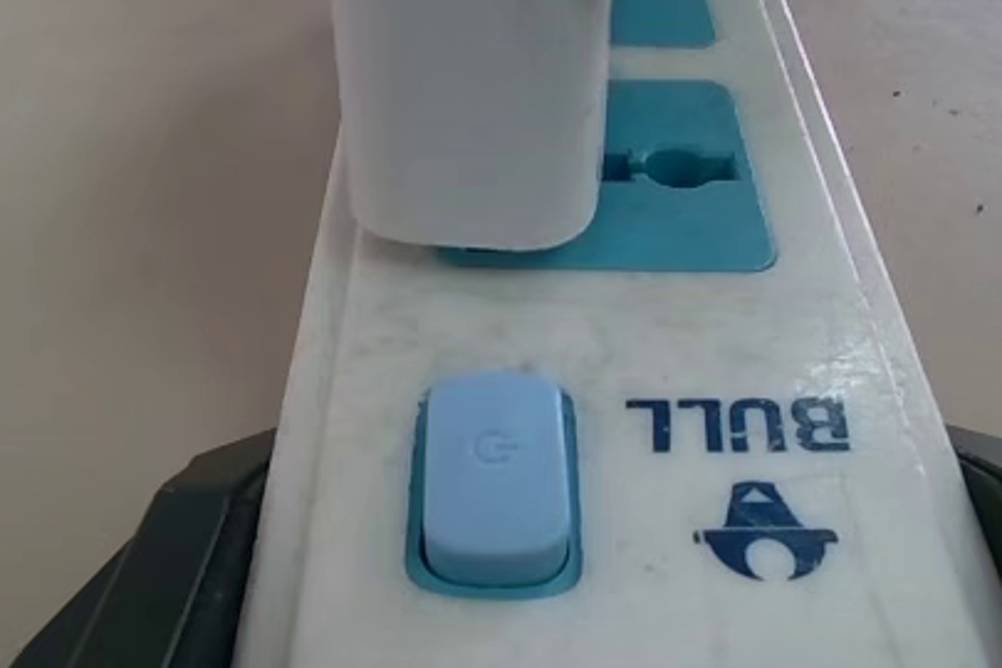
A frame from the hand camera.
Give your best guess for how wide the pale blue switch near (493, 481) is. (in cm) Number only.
1.1
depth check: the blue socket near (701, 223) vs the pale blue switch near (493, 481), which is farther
blue socket
